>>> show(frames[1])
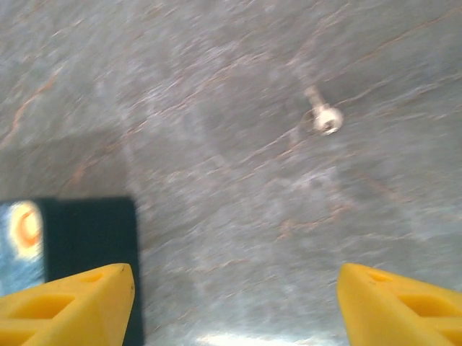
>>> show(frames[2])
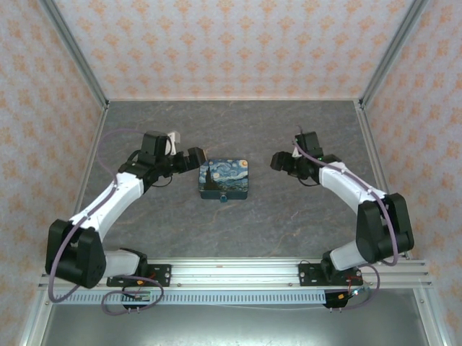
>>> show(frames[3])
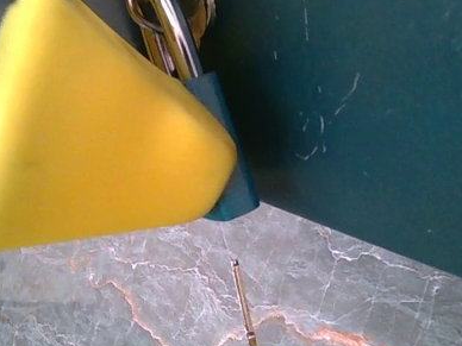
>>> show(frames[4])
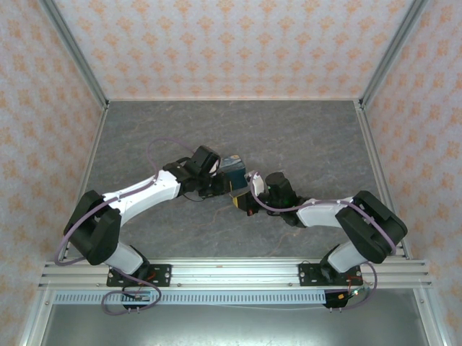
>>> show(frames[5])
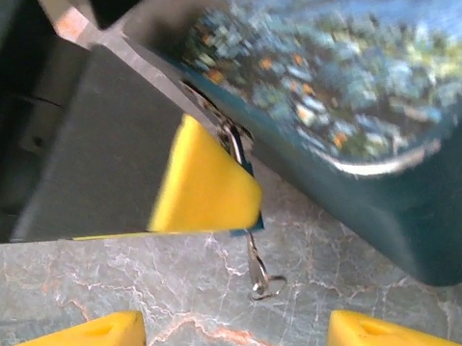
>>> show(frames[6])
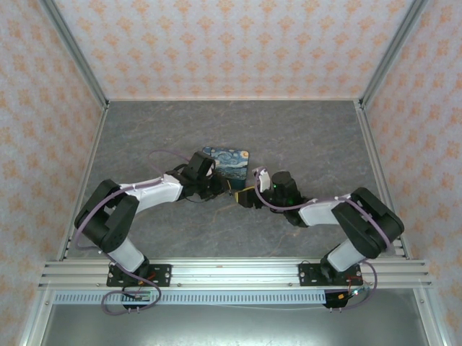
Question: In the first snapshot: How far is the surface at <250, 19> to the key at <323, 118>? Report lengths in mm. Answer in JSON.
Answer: {"answer_mm": 85}

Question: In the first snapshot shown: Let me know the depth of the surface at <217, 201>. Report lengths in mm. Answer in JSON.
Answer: {"answer_mm": 195}

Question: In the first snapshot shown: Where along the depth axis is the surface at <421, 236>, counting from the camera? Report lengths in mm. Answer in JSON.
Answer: {"answer_mm": 146}

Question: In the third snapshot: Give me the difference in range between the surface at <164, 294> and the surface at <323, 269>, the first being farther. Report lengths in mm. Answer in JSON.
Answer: {"answer_mm": 54}

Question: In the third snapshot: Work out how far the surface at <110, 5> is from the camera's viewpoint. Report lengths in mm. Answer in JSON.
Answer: {"answer_mm": 93}

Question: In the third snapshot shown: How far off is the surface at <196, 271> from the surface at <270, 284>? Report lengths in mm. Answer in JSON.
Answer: {"answer_mm": 46}

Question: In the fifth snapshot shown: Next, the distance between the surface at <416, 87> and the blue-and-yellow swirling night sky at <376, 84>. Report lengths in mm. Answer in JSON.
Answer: {"answer_mm": 9}

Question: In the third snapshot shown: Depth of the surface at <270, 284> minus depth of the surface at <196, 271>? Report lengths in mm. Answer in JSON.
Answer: {"answer_mm": -33}

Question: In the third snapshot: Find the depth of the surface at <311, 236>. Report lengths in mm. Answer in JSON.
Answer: {"answer_mm": 182}

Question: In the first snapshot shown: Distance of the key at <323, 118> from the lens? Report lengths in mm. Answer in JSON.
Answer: {"answer_mm": 168}

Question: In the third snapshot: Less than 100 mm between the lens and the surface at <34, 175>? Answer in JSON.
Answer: {"answer": true}

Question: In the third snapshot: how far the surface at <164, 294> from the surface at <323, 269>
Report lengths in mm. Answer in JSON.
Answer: {"answer_mm": 89}

